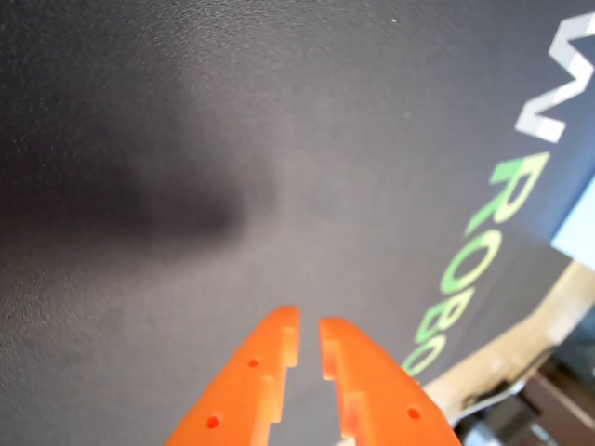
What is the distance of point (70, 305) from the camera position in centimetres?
11.7

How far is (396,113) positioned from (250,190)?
112 mm

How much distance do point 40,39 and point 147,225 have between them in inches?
3.06

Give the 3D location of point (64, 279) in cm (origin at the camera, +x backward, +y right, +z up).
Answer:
(-11.0, -11.0, -2.7)

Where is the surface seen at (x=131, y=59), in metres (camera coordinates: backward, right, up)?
(-0.088, -0.062, 0.064)

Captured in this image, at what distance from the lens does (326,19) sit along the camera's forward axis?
11.2 centimetres

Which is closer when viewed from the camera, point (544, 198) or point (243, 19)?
point (243, 19)

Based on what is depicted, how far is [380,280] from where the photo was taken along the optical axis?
9.37 inches

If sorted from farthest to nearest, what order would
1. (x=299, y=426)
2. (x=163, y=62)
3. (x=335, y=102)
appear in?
(x=299, y=426) → (x=335, y=102) → (x=163, y=62)

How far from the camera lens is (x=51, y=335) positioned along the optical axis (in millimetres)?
119

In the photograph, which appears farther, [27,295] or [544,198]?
[544,198]

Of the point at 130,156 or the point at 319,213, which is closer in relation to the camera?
the point at 130,156

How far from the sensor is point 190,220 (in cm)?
12.5

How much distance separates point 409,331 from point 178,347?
12.17 inches

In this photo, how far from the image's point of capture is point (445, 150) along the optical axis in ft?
0.639

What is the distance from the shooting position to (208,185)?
121mm

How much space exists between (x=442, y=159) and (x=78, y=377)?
0.306 m

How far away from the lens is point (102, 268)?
11.6 centimetres

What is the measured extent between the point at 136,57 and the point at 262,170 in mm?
71

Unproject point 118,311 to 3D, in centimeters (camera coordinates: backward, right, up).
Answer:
(-13.0, -9.8, -5.0)

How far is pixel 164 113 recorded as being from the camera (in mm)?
100

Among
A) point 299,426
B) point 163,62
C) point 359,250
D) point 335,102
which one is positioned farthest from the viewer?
point 299,426

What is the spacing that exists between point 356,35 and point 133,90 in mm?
113
